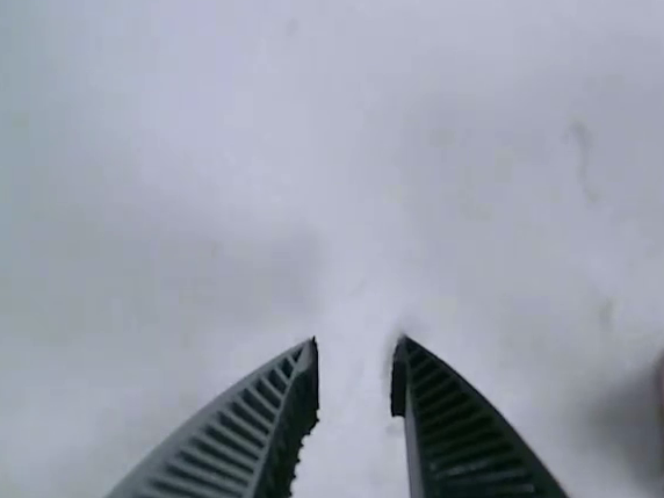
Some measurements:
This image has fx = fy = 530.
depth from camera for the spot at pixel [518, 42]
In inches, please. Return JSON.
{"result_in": 6.4}
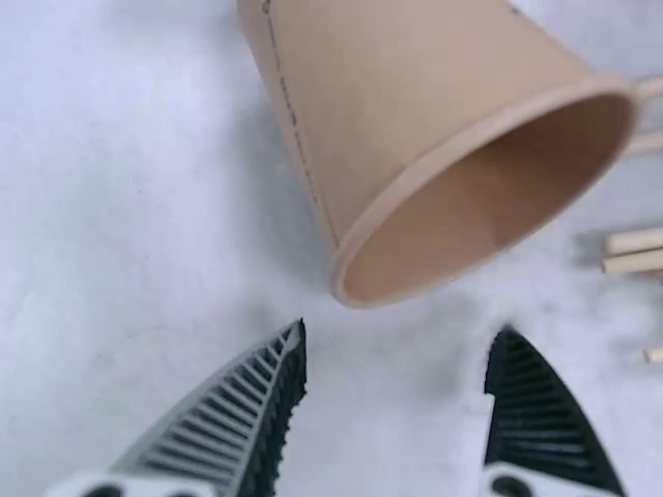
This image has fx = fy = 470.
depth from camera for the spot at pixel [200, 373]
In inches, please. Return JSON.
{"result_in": 6.3}
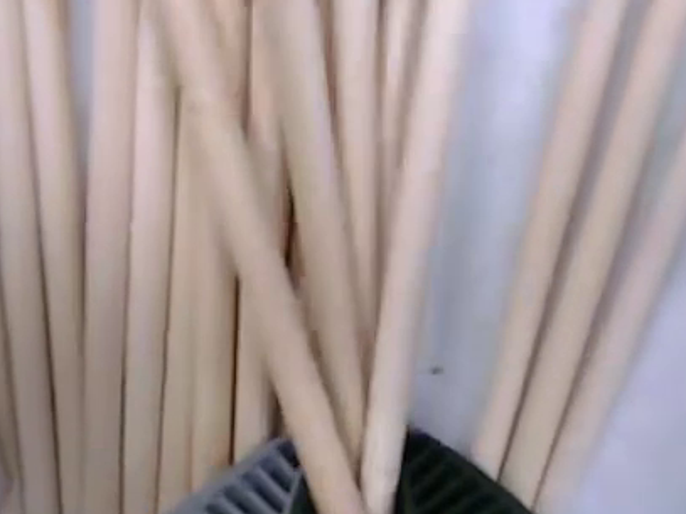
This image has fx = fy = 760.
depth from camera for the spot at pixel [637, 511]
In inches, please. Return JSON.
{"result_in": 5.7}
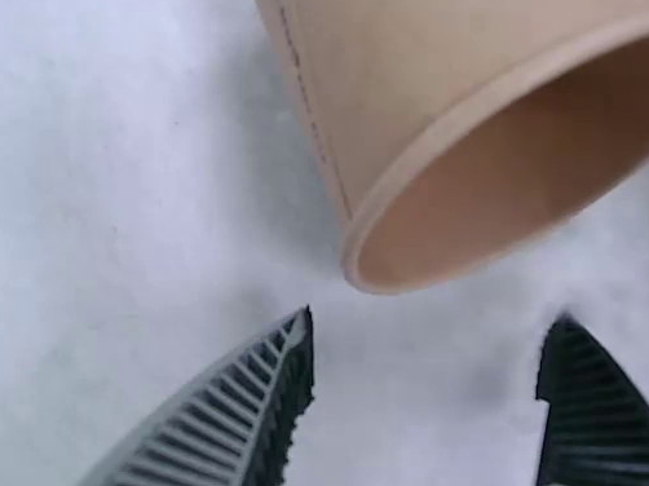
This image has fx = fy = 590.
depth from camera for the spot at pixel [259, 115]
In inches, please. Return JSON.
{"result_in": 6.3}
